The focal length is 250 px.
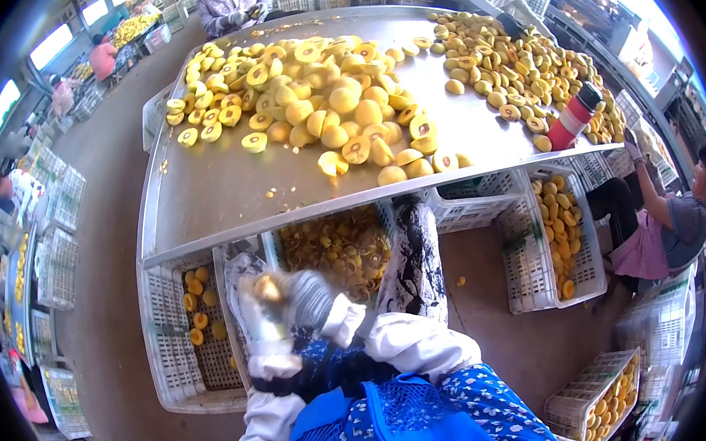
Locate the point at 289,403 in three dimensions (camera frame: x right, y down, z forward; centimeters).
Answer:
(-9.2, 26.3, 27.7)

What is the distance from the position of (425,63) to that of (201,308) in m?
1.249

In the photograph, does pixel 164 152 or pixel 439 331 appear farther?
pixel 164 152

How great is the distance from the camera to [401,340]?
30.4 centimetres

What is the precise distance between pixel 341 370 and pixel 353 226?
46.5 centimetres

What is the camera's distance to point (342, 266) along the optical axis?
0.678 metres

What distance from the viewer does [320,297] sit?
1.101 feet

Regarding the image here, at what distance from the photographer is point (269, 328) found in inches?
12.48

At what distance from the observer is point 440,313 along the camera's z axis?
0.433 m

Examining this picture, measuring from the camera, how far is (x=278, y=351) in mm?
306

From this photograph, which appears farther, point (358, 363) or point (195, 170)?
point (195, 170)

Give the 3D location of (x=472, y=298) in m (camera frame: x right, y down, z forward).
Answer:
(0.436, 0.279, 0.794)

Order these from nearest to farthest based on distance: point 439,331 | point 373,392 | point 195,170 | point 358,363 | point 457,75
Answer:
point 373,392, point 439,331, point 358,363, point 195,170, point 457,75

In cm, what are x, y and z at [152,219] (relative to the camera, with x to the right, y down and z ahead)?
(-50.6, -1.0, 47.2)

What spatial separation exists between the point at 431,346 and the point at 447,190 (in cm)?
81.3

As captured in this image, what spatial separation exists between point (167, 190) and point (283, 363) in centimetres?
56.0

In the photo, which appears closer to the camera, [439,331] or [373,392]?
[373,392]

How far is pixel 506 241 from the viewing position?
2.734ft

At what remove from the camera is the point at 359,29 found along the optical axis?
857 millimetres

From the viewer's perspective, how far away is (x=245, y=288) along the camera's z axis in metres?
0.341

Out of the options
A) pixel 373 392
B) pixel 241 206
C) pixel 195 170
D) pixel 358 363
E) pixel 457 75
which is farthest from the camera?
pixel 457 75

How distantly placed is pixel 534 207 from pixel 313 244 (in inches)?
28.42

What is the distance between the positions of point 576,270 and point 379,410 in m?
1.016
